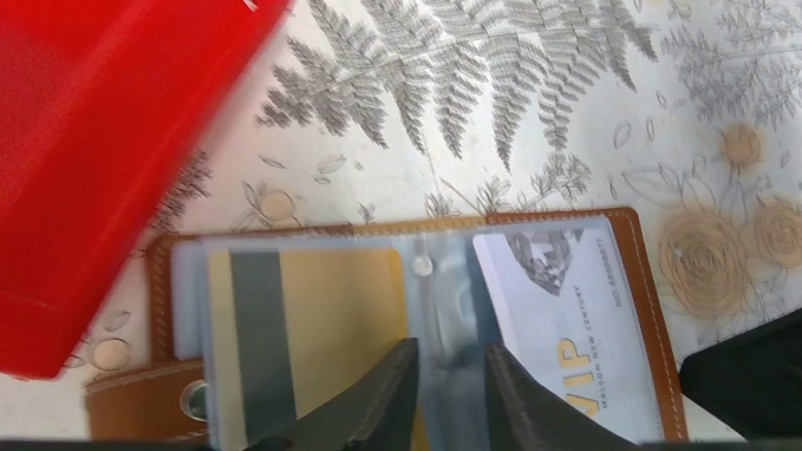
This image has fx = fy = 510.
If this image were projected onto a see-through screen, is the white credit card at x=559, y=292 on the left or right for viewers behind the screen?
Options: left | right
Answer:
left
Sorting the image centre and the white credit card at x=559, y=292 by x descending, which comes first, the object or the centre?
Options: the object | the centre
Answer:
the object
